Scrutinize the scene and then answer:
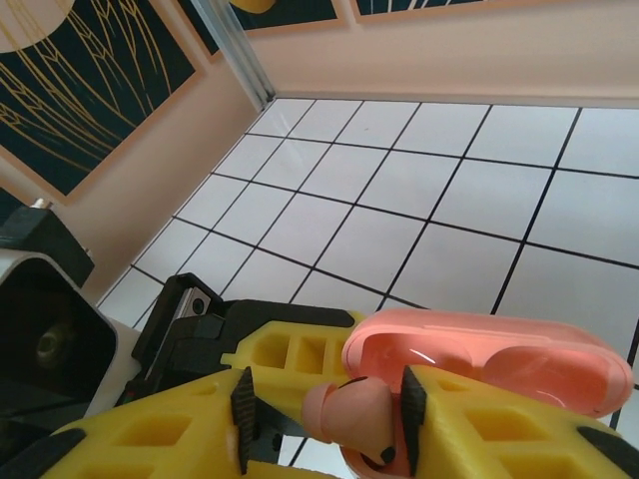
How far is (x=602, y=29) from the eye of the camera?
413 mm

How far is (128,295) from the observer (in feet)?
1.86

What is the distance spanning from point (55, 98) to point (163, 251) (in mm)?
261

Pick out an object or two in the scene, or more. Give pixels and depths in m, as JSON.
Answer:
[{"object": "pink case", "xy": [489, 364], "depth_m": 0.086}]

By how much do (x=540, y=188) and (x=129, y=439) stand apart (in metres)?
0.44

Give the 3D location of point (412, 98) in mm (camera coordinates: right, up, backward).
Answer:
(139, 216, -583)

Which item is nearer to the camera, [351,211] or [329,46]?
[351,211]

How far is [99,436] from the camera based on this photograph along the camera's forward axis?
62 mm

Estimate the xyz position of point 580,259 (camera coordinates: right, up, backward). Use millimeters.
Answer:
(231, -14, -346)

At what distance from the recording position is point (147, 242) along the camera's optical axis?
631 millimetres

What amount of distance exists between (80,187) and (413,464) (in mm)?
661

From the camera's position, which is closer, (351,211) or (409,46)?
(351,211)

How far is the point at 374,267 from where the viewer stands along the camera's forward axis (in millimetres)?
427

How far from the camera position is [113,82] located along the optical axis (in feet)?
1.98

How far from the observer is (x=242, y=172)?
0.64m

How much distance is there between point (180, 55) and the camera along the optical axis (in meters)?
0.67

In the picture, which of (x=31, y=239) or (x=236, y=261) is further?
(x=236, y=261)

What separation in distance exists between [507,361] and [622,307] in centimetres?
30.1
